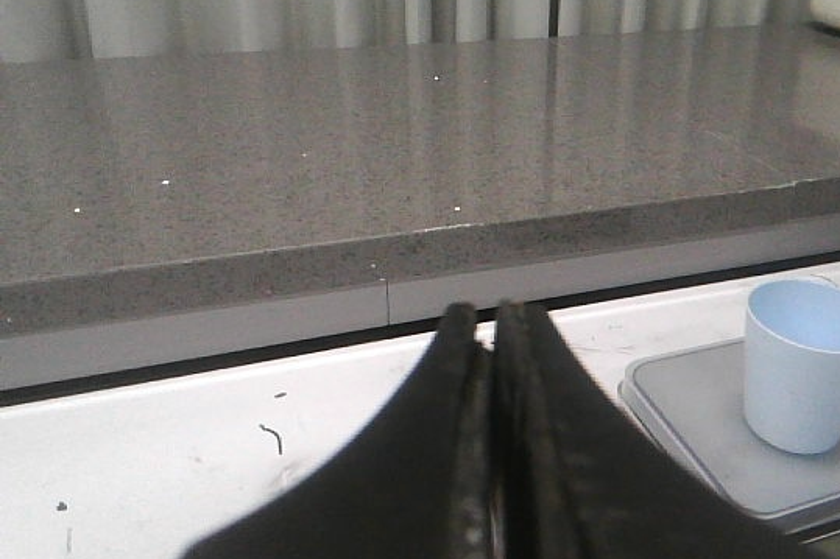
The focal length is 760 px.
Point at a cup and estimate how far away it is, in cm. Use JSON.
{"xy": [826, 376], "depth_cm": 42.1}
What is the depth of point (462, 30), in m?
1.222
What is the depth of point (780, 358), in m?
0.428
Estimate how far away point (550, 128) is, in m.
0.827
